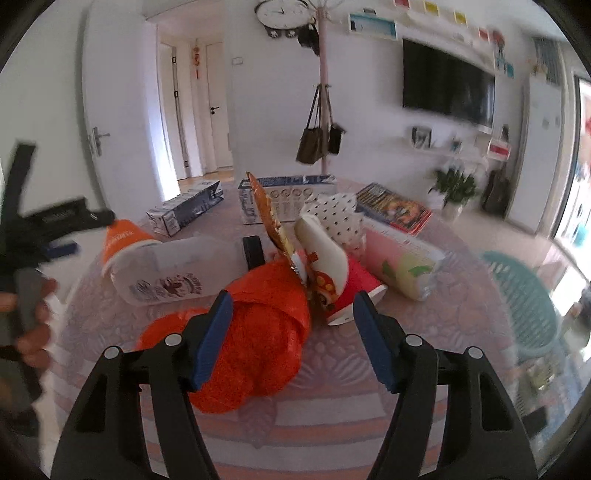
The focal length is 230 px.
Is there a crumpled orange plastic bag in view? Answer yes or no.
yes
